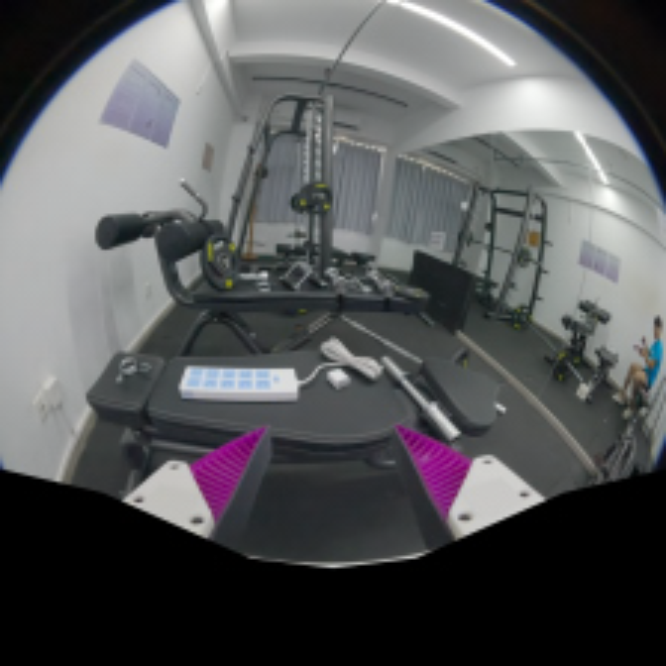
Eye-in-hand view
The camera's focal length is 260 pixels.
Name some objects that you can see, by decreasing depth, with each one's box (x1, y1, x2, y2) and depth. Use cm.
1. grey curtain: [387, 158, 470, 253], 469.5 cm
2. grey curtain: [256, 137, 381, 235], 417.0 cm
3. silver metal bar: [381, 357, 461, 443], 68.7 cm
4. black weight bench: [86, 351, 500, 491], 58.6 cm
5. white power strip: [178, 366, 300, 401], 56.9 cm

